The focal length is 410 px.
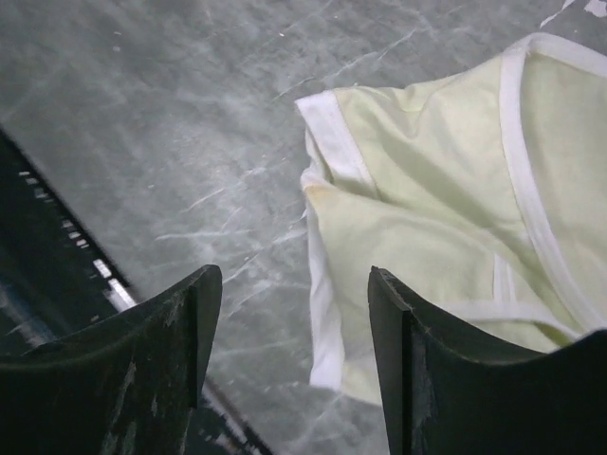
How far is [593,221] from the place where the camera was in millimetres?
179

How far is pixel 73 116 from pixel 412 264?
0.189 meters

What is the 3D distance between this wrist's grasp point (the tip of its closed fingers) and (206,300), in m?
0.033

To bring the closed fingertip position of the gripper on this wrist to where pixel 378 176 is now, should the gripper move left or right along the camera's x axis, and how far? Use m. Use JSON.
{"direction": "right", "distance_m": 0.036}

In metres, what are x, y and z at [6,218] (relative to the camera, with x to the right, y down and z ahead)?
(-0.170, -0.005, 0.237)

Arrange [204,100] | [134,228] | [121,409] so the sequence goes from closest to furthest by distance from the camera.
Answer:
1. [121,409]
2. [204,100]
3. [134,228]

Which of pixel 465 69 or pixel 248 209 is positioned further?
pixel 248 209

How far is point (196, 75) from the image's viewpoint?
0.201m

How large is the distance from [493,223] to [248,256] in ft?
0.388

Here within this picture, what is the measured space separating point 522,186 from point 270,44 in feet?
0.416

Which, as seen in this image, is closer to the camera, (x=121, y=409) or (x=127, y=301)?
(x=121, y=409)

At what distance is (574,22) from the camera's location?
0.546ft

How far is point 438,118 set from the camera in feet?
0.529

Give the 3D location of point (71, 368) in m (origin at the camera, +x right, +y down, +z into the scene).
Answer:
(-0.034, 0.021, 0.061)

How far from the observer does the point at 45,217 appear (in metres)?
0.233

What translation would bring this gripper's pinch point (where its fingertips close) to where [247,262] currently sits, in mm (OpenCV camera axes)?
(-26, 0, 66)

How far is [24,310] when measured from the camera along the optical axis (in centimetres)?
24.4

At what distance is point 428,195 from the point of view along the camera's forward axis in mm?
175

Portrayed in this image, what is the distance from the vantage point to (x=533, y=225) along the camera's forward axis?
159 mm

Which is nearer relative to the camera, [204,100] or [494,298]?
[494,298]

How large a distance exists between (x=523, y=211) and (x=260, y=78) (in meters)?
0.130

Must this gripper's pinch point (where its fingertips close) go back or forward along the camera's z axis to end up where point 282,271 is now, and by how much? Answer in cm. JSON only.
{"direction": "forward", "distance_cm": 6.3}

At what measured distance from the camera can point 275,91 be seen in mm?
196

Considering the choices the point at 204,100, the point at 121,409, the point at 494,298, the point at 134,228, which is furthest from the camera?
the point at 134,228

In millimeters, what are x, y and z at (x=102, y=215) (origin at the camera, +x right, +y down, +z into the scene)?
(-110, -7, 227)

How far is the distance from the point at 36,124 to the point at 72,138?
23 mm

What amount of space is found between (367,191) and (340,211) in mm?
17
